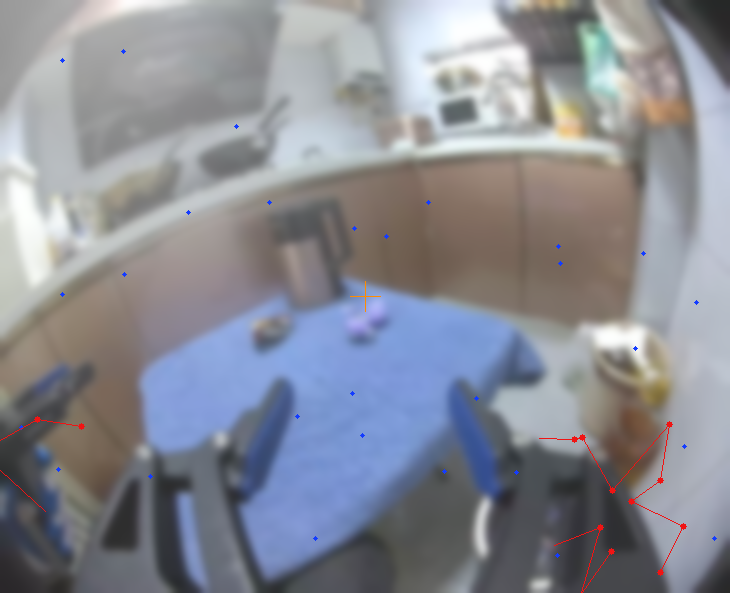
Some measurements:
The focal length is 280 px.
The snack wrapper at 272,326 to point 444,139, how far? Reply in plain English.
The distance from the snack wrapper at 272,326 to point 444,139 is 1541 millimetres.
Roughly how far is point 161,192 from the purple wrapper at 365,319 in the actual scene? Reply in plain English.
Measured in 3D, the distance from point 161,192 to the purple wrapper at 365,319 is 788 millimetres.
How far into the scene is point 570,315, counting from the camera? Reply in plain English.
From the viewpoint of this photo, point 570,315 is 911 millimetres away.
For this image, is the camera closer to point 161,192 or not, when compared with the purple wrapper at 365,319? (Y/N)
N
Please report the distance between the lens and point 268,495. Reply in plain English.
From the viewpoint of this photo, point 268,495 is 248 millimetres away.
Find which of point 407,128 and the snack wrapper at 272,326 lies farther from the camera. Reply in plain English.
Between the snack wrapper at 272,326 and point 407,128, the one that lies farther from the camera is point 407,128.
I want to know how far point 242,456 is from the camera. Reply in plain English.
The range from the camera to point 242,456 is 67 millimetres.
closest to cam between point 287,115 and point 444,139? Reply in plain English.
Measured from the camera, the closer of point 287,115 and point 444,139 is point 287,115.
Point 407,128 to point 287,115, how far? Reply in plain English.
In the real scene, point 407,128 and point 287,115 are separated by 641 millimetres, point to point.
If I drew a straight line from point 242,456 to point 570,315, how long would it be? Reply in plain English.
The vector from point 242,456 to point 570,315 has a length of 1180 millimetres.
